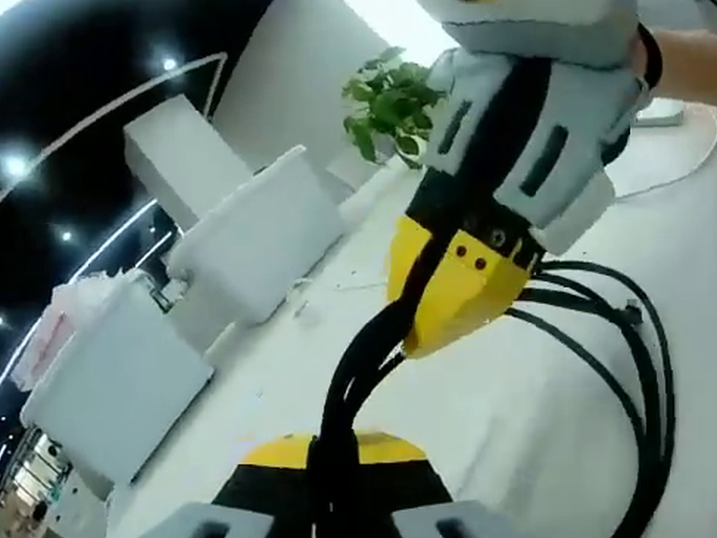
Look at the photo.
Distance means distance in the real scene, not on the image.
Pixel (130,254) and pixel (258,21): distance?
Straight line: 411.4cm.

Pixel (258,21) or pixel (262,80), which one's closer?
Going with pixel (258,21).

How far does the camera sit from pixel (330,273)?
It's roughly 59.4cm from the lens.

How distant is pixel (264,187) from pixel (479,186)?
Approximately 60.0cm.

Please tell me the depth of pixel (479,186) as seen from the camera.
It's about 10.3cm away.

In this picture, how far from the camera is pixel (264,187)?
Approximately 63.2cm.

